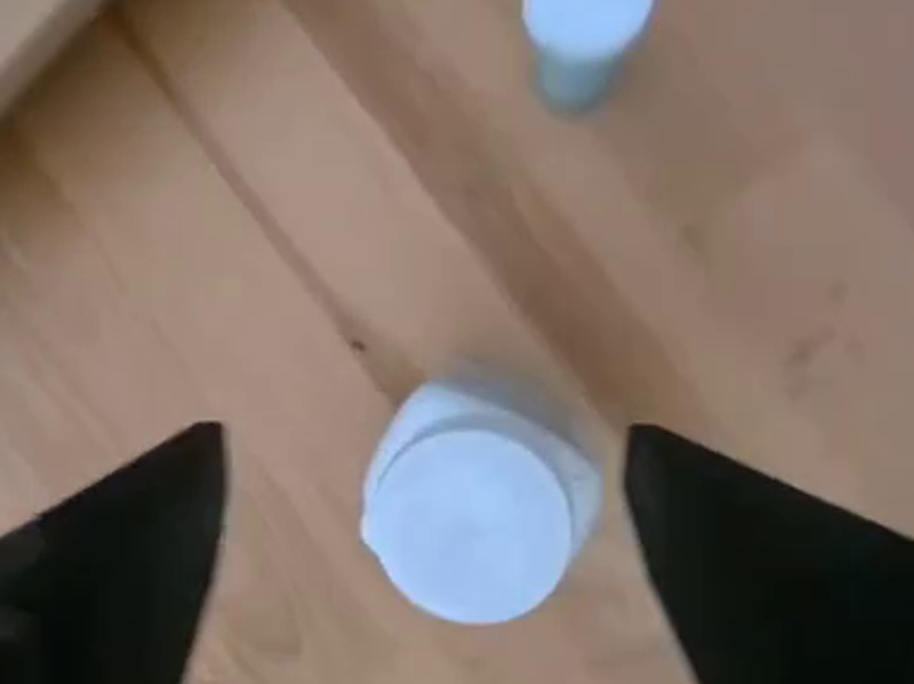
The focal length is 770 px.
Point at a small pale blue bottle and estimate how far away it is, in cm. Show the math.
Position in the image: (587, 5)
Edges: (521, 20), (649, 20)
Apparent size = 649 - 521 = 128 px
True size ≈ 2.6 cm
Distance = focal length * true size / apparent size = 770 * 2.6 / 128 = 15.6 cm
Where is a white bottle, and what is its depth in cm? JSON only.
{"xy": [473, 521], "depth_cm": 15.1}
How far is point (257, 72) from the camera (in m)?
0.239
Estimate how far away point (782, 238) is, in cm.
21.1
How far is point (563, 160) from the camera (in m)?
0.222
